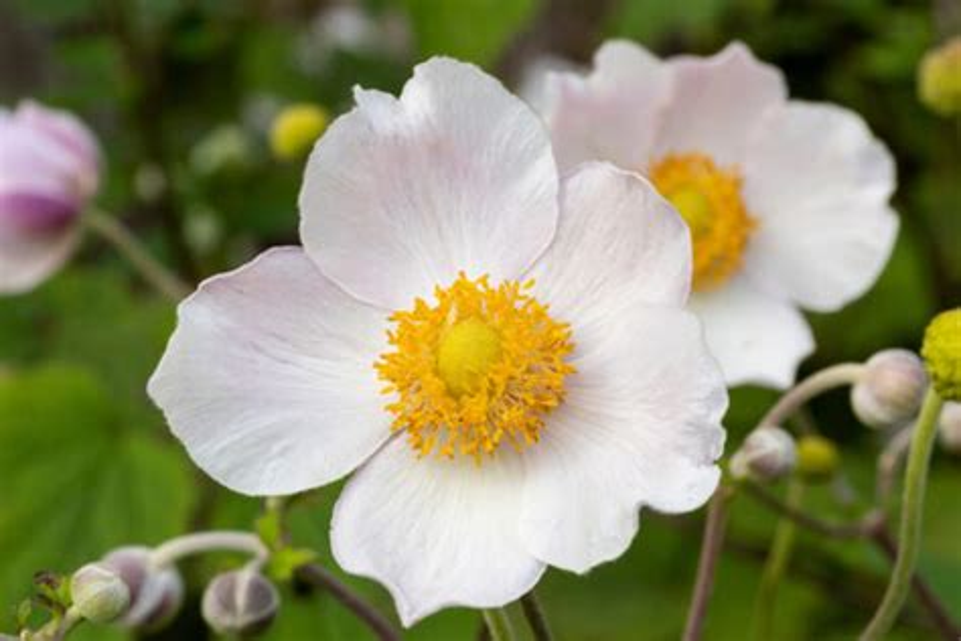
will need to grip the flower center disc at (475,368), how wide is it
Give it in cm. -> 2.1 cm
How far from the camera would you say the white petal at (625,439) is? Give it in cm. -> 25.2 cm
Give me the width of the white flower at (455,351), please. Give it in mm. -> 62 mm
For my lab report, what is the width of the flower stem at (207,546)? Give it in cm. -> 0.2 cm
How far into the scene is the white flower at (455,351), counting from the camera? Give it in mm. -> 263 mm
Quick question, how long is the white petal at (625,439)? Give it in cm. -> 3.2 cm
